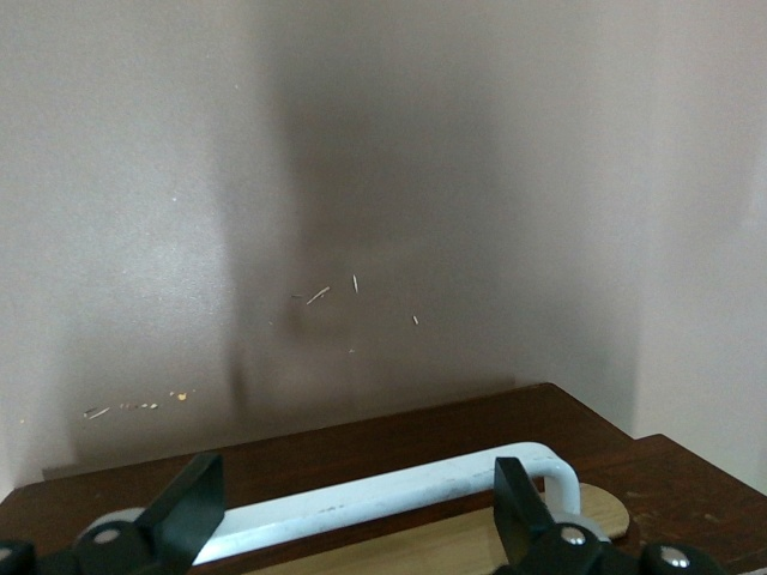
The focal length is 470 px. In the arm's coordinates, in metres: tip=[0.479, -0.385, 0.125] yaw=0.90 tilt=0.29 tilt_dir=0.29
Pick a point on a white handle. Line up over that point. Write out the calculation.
White handle: at (257, 526)
Where the gripper would land: (358, 468)
Offset right in the picture ≈ -0.035 m
Offset up in the picture ≈ -0.005 m
Picture right, in the arm's axes = (cos(yaw), sin(yaw)) = (cos(0.90), sin(0.90)) = (0.622, 0.783)
Picture up, in the arm's axes = (-sin(yaw), cos(yaw)) = (-0.783, 0.622)
Move = offset right × picture right + offset up × picture up = -0.035 × (0.622, 0.783) + (-0.005) × (-0.783, 0.622) = (-0.018, -0.031) m
New position = tip + move = (0.479, -0.385) + (-0.018, -0.031) = (0.461, -0.416) m
Distance to move = √((-0.018)² + (-0.031)²) = 0.036 m
Lined up before moving (within 0.02 m)? 0.036 ≥ 0.02, so no
